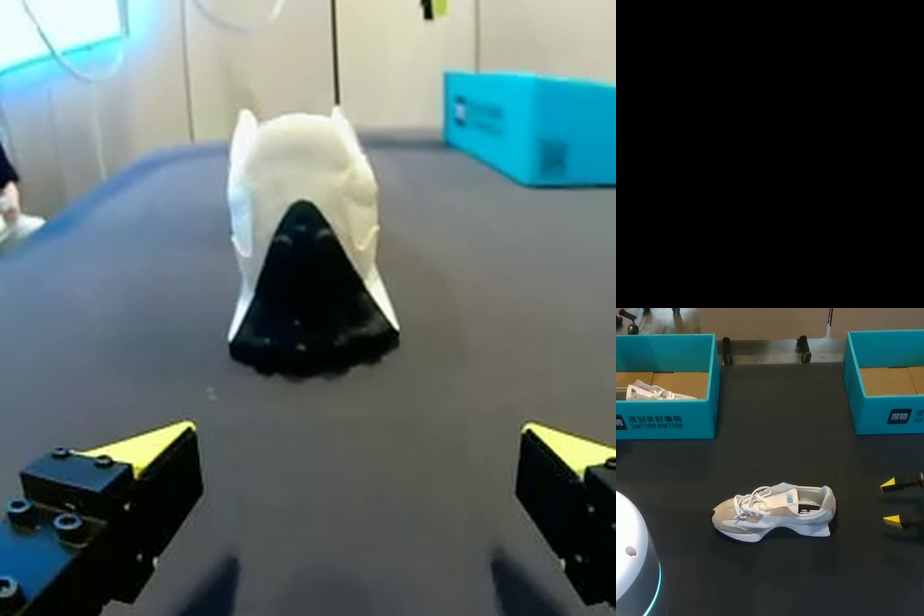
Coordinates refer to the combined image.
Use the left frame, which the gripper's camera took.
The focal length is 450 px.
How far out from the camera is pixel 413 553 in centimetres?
13.3

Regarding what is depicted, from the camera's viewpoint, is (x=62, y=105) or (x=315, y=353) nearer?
(x=315, y=353)

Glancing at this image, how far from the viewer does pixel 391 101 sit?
1.703 meters

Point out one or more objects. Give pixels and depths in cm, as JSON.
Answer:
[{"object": "shoe", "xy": [306, 259], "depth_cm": 20.1}]

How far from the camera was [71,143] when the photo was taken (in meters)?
1.946

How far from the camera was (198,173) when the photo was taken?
0.693 metres

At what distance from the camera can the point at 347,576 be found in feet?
0.423

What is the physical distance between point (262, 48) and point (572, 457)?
193.6 centimetres

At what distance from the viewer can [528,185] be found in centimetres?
49.4

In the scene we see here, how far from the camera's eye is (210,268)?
0.352m

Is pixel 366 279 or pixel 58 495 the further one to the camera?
pixel 366 279

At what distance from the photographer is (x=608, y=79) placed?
1518mm

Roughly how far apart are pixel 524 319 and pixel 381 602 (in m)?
0.190

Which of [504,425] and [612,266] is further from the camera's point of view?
[612,266]

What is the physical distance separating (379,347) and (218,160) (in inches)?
25.72

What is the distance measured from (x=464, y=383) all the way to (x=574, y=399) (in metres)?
0.056

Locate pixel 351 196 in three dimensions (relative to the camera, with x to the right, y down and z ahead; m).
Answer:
(0.020, -0.052, 0.205)

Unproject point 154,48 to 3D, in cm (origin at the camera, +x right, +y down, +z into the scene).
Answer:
(-77.0, -120.3, 177.6)
